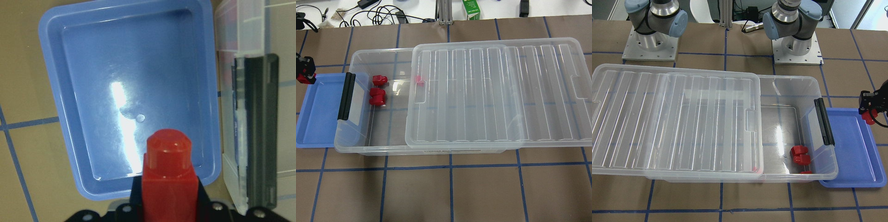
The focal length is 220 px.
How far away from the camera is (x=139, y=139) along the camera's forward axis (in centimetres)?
42.7

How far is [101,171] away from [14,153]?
0.575 ft

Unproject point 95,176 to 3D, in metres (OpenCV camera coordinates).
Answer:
(-0.116, 0.135, 0.442)

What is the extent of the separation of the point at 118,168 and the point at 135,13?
0.295 metres

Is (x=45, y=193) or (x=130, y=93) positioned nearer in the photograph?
(x=130, y=93)

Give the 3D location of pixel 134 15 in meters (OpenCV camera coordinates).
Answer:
(-0.029, -0.159, 0.361)

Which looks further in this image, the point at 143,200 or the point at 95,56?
the point at 95,56

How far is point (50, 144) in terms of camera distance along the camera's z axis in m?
0.422

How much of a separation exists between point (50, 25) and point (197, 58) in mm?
247

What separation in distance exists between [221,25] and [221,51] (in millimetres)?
42

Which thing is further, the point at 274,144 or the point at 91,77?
the point at 91,77

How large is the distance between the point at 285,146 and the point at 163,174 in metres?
0.411

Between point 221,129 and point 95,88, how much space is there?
0.252m

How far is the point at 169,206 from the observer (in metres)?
0.122

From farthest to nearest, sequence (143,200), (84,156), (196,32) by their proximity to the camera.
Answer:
(84,156) > (196,32) > (143,200)

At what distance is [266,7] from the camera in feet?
1.190

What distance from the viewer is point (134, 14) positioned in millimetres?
361

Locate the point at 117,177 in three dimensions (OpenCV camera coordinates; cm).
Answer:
(-7.0, 13.8, 44.6)

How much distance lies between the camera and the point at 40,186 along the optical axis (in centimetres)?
45.0

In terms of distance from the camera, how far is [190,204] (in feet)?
0.403

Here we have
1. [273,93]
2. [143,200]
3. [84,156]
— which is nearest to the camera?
[143,200]

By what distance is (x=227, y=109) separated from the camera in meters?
0.388

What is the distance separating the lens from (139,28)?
36.8 cm
